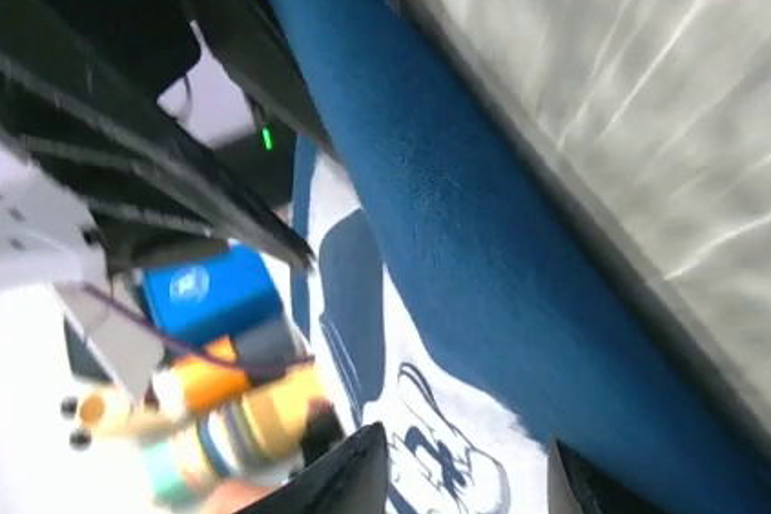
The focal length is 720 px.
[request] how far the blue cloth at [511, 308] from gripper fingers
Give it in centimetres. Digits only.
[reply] 4.1
